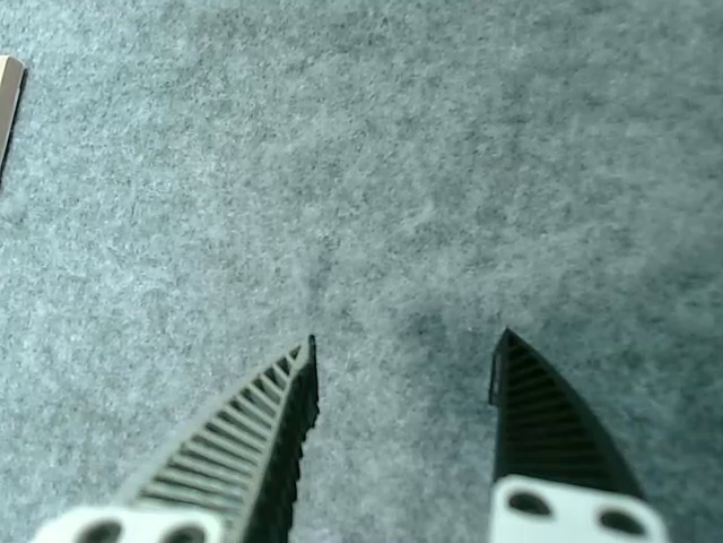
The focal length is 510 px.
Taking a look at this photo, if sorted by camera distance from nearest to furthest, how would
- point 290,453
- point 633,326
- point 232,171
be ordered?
point 290,453
point 633,326
point 232,171

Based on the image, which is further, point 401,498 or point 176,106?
point 176,106

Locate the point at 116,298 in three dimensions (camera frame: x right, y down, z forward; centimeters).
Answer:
(-9.5, 1.0, 19.9)

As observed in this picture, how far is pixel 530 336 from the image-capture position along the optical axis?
0.14 m

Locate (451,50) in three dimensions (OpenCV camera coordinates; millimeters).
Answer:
(27, -68, 156)

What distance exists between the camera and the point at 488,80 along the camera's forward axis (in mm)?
150

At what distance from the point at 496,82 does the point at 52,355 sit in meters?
0.20

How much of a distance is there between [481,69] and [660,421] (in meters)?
0.11

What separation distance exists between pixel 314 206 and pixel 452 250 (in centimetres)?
4.9

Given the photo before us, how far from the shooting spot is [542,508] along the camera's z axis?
6.9 centimetres

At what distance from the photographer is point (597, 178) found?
0.13m

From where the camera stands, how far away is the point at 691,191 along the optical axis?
0.410ft

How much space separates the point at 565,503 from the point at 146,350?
0.533ft

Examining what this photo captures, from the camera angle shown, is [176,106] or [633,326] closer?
[633,326]

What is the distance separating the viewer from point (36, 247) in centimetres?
22.3

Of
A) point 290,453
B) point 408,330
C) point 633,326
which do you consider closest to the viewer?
point 290,453

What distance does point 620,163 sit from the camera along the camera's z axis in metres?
0.13

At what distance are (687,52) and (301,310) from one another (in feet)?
0.42

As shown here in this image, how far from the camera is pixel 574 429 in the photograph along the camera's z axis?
0.09 metres

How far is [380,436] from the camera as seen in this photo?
0.15 metres

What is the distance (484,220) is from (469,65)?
48 millimetres

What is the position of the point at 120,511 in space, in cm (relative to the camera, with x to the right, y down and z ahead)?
(-3.3, 3.2, 6.9)

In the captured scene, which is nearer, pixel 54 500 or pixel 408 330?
pixel 408 330
